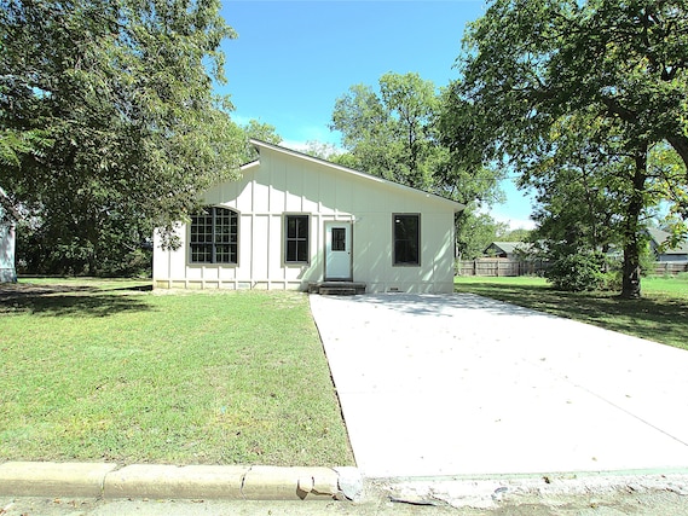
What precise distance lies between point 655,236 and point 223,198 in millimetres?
52835

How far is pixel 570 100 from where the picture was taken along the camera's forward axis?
39.3 feet

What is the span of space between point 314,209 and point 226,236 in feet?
10.5

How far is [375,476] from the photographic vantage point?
9.33 feet

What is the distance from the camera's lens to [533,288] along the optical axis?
20.4 metres

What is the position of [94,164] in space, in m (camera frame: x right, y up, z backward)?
(-4.82, 1.80, -8.16)

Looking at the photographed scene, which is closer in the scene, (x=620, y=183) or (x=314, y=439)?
(x=314, y=439)

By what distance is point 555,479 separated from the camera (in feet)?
9.49

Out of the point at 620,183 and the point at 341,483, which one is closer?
the point at 341,483

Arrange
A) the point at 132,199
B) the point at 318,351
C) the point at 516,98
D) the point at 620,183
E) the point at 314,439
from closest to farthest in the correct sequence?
the point at 314,439 → the point at 318,351 → the point at 132,199 → the point at 516,98 → the point at 620,183

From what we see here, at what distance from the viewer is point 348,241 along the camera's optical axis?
48.7 ft

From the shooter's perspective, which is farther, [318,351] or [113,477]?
[318,351]

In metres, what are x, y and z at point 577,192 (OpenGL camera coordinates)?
(9.63, 2.70, -17.79)

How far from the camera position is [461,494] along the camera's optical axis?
2.73 meters

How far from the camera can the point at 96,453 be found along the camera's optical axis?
295 cm

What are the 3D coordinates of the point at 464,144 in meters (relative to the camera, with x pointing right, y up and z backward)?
(3.97, 3.74, -14.10)

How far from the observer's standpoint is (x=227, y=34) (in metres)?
10.8

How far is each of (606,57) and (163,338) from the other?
44.2ft

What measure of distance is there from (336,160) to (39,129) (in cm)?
2859

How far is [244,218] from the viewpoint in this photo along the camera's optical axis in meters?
14.6

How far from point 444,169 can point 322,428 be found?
48.9 ft

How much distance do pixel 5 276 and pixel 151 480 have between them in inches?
757

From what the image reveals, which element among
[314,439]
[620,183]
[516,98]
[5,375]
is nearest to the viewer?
[314,439]
